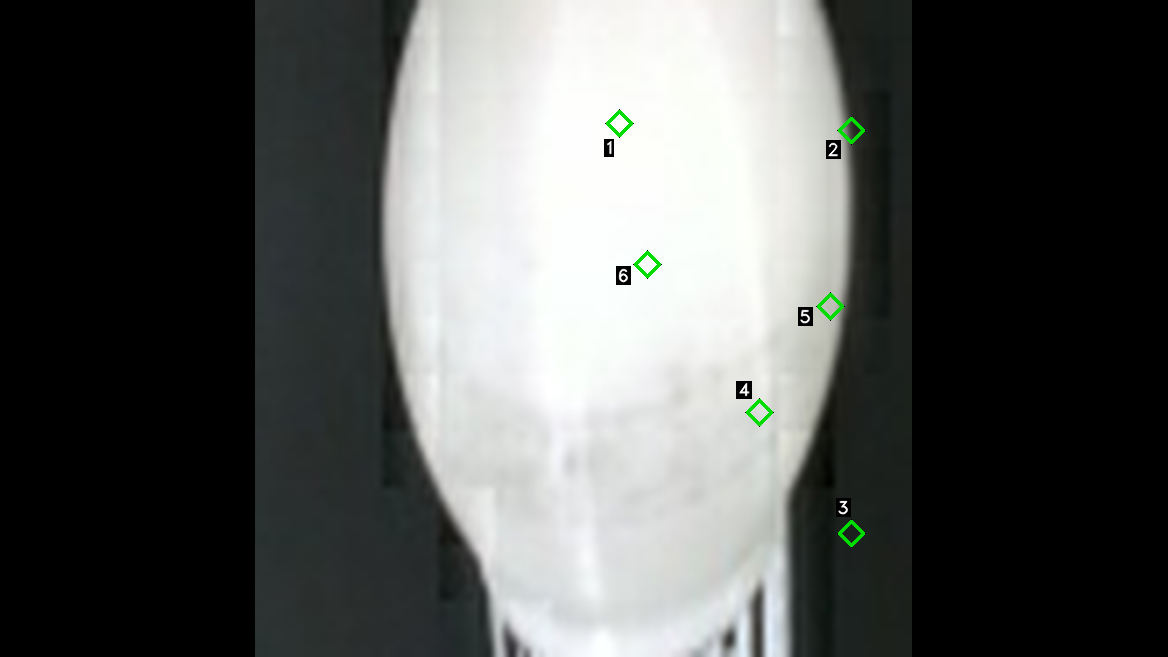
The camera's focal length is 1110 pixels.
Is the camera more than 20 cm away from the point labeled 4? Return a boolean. False
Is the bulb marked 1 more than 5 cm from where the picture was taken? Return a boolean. True
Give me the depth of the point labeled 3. Around 20.8 cm
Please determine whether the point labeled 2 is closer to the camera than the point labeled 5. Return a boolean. False
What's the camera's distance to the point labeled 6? Around 12.3 cm
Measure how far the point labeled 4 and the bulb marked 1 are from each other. Around 2.5 cm
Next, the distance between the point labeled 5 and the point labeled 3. Around 7.8 cm
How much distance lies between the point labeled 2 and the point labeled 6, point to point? Around 7.7 cm
